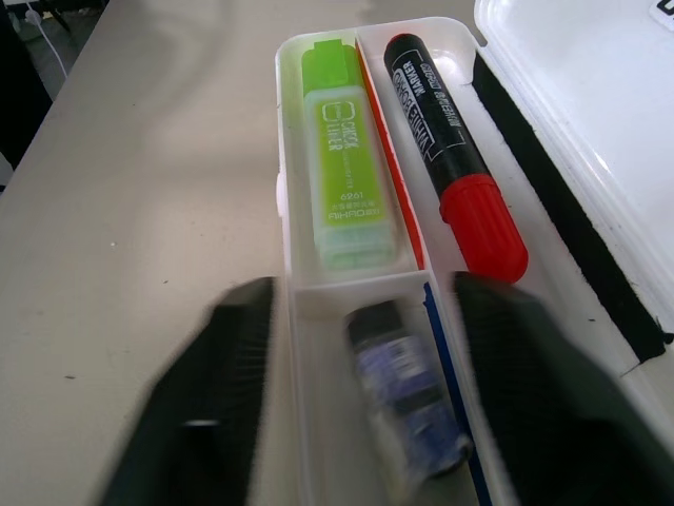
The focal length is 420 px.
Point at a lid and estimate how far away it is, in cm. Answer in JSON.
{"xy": [591, 115], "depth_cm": 12.7}
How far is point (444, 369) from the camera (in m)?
0.11
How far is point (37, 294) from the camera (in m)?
0.14
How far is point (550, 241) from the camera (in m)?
0.13
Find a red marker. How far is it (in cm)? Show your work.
Pixel: (452, 152)
Opposite edges: (429, 172), (476, 148)
Span in pixels = √((476 - 429)² + (172 - 148)²) = 53 px
Actual span ≈ 1.7 cm
Distance from the camera = focal length · actual span / span in pixels = 420 · 1.7 / 53 = 13.5 cm
